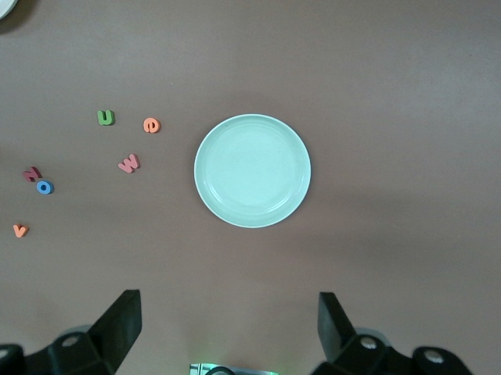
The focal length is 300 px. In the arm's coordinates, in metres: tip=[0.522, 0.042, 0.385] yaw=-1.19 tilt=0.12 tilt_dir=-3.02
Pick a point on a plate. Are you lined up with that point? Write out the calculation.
Plate: pixel (253, 167)
Spot straight below the gripper: (250, 173)
Offset right in the picture ≈ 0.005 m
Offset up in the picture ≈ 0.010 m
Picture right, in the arm's axes = (cos(yaw), sin(yaw)) = (cos(-1.19), sin(-1.19)) = (0.372, -0.928)
Picture up, in the arm's axes = (-sin(yaw), cos(yaw)) = (0.928, 0.372)
Move = offset right * picture right + offset up * picture up = 0.005 * (0.372, -0.928) + 0.010 * (0.928, 0.372) = (0.011, -0.001) m
New position = tip + move = (0.522, 0.042) + (0.011, -0.001) = (0.533, 0.041) m
Length of the move = sqrt(0.011^2 + (-0.001)^2) = 0.011 m
Lined up (within 0.02 m)? 0.011 < 0.02, so yes
